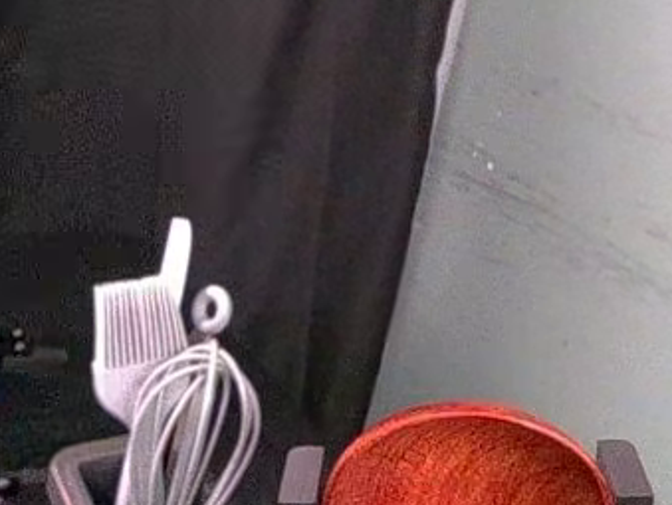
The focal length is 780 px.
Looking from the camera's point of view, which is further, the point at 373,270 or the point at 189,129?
the point at 373,270

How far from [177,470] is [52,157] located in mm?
610

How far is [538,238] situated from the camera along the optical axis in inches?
32.95

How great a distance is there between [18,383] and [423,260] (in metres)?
0.497

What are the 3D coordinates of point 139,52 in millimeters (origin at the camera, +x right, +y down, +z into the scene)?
(-205, -212, 827)

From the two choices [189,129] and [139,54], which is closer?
[139,54]

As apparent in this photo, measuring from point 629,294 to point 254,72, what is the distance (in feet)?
1.534

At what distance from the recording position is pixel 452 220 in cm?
93.7

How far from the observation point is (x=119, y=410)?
311 millimetres

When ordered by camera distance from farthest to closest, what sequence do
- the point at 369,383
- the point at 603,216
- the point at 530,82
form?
the point at 369,383, the point at 530,82, the point at 603,216

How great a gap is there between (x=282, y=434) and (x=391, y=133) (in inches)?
15.81

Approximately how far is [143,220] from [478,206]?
390 millimetres

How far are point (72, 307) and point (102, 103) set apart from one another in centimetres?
21.8

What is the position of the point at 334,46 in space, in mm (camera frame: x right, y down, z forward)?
(-2, -236, 882)

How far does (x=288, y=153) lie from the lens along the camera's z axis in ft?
3.059

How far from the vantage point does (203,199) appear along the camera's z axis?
3.062 feet

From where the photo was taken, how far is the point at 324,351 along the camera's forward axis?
40.51 inches

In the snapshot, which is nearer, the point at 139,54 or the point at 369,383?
the point at 139,54

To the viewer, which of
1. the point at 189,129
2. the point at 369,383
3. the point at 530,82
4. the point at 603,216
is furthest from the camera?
the point at 369,383

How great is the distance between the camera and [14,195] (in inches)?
33.78

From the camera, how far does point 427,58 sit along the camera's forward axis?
0.887 metres

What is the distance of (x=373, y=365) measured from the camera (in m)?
1.040

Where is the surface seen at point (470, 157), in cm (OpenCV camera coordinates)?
(15.9, -11.2, 90.4)
